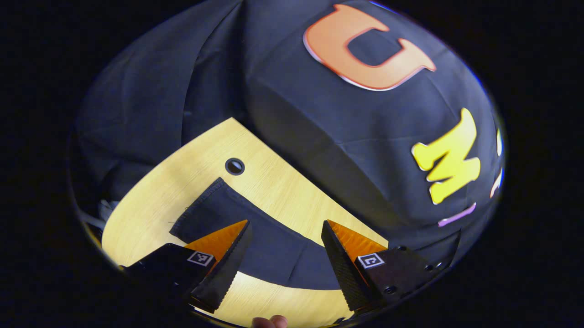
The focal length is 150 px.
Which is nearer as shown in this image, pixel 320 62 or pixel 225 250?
pixel 225 250

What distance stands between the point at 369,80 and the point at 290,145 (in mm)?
305

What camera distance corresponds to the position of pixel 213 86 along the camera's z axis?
385 millimetres

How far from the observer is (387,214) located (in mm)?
495

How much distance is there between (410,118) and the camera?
25.1cm

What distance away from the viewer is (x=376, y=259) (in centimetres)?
6.0

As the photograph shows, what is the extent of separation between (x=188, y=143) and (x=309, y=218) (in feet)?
1.356

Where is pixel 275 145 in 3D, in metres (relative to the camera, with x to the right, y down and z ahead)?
(-0.052, -0.079, 0.463)

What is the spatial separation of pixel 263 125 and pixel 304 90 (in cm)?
17.7

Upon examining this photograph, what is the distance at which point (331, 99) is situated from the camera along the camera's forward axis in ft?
1.003

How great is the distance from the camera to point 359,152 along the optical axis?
0.367 m

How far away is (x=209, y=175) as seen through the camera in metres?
0.303

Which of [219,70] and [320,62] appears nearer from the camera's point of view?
[320,62]

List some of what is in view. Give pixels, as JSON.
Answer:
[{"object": "wooden table", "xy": [150, 199]}]

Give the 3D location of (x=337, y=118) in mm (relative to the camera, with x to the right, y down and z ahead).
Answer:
(114, -137, 331)

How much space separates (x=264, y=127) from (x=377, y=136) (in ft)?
1.071

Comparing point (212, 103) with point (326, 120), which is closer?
point (326, 120)

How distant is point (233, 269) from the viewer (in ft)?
0.250
